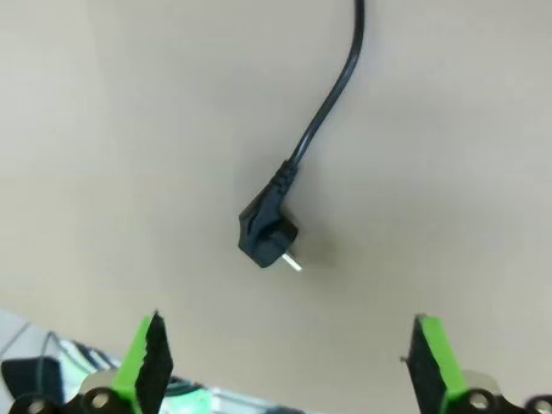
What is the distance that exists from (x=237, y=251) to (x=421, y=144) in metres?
0.150

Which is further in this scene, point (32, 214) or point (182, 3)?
point (32, 214)

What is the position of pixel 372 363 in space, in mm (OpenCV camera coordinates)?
(72, 117, 310)

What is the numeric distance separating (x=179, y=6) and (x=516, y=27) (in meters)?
0.237

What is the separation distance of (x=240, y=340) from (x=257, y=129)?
6.40 inches

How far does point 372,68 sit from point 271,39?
0.072 metres

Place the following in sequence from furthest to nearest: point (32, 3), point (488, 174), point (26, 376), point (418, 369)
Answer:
point (26, 376)
point (32, 3)
point (488, 174)
point (418, 369)

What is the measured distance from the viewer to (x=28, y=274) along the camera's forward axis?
15.19 inches

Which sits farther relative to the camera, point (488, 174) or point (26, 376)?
point (26, 376)

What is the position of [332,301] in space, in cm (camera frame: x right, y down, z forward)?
(4.0, 6.8, 31.0)

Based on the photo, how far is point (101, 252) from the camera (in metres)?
0.355

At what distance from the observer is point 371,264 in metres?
0.297

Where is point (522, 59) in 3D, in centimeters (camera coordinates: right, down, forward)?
(16.1, -9.6, 24.5)

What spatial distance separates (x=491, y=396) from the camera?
0.293ft

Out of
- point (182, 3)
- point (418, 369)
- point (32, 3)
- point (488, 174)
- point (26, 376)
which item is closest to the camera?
point (418, 369)

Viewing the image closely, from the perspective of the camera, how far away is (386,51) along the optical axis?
0.882 feet

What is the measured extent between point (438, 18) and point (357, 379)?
0.867 feet

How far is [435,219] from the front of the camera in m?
0.280

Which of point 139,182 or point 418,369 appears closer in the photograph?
point 418,369

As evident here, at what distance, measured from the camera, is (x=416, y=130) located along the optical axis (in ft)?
0.898

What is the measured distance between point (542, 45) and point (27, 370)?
1373 millimetres

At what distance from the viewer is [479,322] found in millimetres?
284

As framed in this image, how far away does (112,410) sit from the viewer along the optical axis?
90 millimetres
